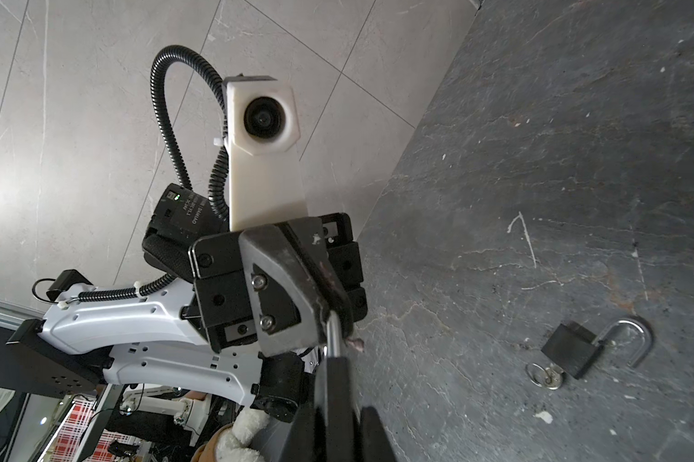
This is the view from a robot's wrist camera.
Sideways adjustment for the black padlock located at <567, 348>? In inches, please. Format: JSON Positive means right.
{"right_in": 7.4}

if the hand moves 3 inches straight ahead, does it still fall short of the black padlock located at <567, 348>
Format: JSON
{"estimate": true}

